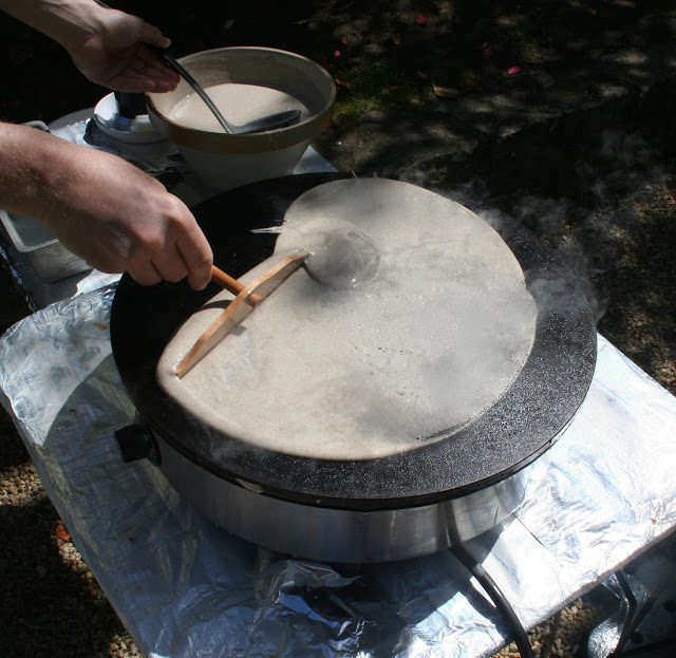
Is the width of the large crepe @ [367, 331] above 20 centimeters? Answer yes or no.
yes
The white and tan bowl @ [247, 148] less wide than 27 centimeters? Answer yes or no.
yes
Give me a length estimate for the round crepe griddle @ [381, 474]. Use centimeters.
Around 38.9 centimeters long.
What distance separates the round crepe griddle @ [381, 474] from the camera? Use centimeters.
It's about 77.2 centimeters away.
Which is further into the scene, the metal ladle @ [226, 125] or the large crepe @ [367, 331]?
The metal ladle, I'd say.
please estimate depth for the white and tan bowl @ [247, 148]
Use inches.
About 42.9 inches from the camera.
